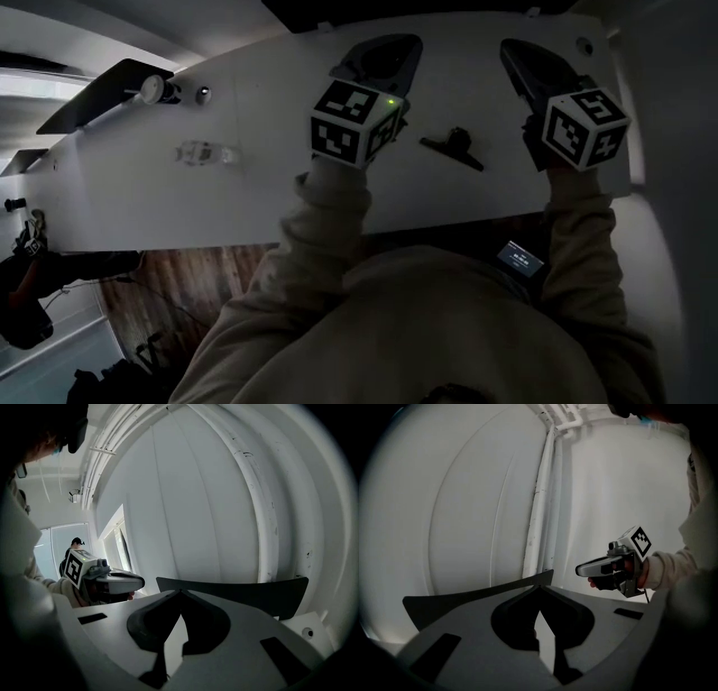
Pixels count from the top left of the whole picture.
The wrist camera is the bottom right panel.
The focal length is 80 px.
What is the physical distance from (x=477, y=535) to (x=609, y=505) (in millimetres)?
1076

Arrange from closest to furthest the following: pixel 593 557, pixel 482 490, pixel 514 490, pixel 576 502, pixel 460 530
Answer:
pixel 460 530
pixel 482 490
pixel 514 490
pixel 593 557
pixel 576 502

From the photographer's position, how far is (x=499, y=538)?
41.2 centimetres

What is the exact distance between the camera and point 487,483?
303 mm

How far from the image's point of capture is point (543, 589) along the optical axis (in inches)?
3.68

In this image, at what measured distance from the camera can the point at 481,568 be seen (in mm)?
352

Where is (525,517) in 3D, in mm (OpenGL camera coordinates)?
(-85, 188, -537)

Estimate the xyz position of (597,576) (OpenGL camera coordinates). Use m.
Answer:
(0.139, -0.070, -0.170)

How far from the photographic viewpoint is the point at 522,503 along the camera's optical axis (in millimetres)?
495

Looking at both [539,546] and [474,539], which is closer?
[474,539]

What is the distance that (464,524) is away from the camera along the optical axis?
27.1cm

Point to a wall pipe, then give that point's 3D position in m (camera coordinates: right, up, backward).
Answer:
[539, 504], at (0.003, 0.265, -0.501)

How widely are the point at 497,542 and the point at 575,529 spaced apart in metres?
0.749

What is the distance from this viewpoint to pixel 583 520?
0.786m

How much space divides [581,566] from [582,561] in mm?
706

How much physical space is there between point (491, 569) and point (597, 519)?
95.8 centimetres

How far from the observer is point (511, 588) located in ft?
1.152

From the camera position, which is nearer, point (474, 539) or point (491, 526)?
point (474, 539)
